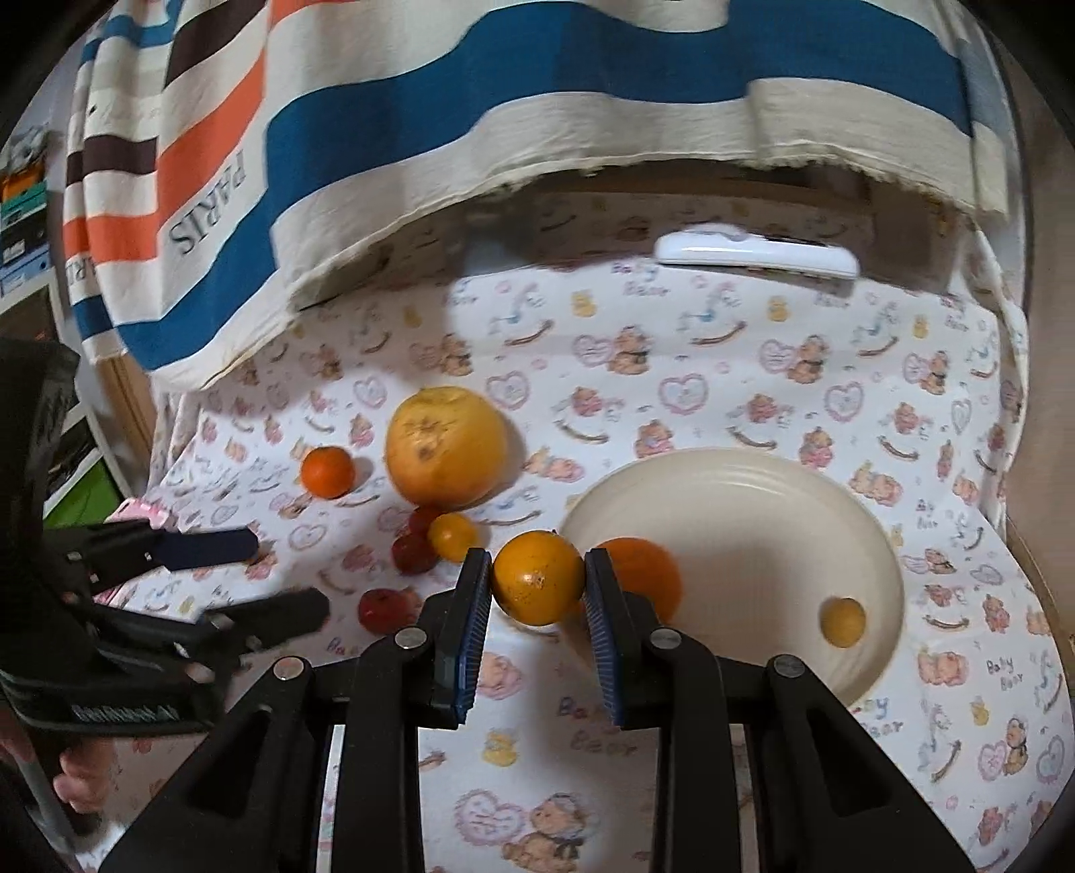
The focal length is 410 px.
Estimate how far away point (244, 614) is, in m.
0.10
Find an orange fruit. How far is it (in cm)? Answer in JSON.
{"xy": [445, 440], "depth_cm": 25.4}
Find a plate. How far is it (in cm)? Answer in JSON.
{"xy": [763, 538], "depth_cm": 21.5}
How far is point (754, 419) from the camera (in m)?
0.28
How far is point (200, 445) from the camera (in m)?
0.42
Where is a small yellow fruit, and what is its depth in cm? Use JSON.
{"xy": [841, 614], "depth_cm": 14.7}
